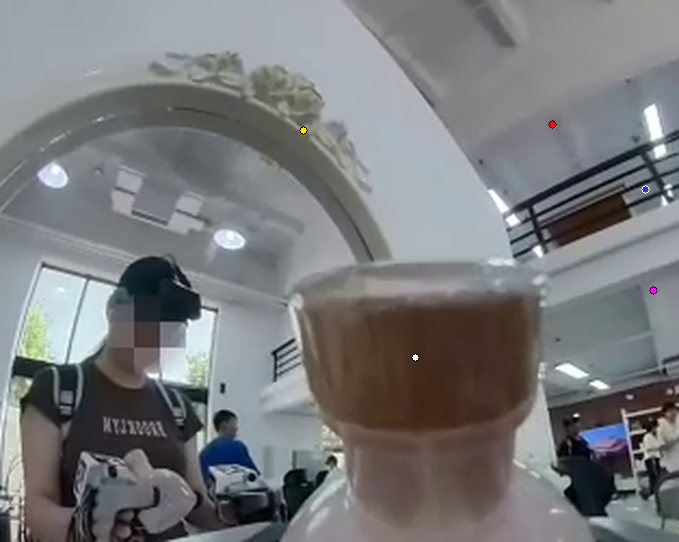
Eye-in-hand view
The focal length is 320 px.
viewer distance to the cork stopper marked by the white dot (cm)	6
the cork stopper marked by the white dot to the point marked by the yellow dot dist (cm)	43
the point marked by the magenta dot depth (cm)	197
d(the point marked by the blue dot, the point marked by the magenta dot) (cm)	92
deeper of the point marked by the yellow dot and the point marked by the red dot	point marked by the red dot
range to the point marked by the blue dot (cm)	211
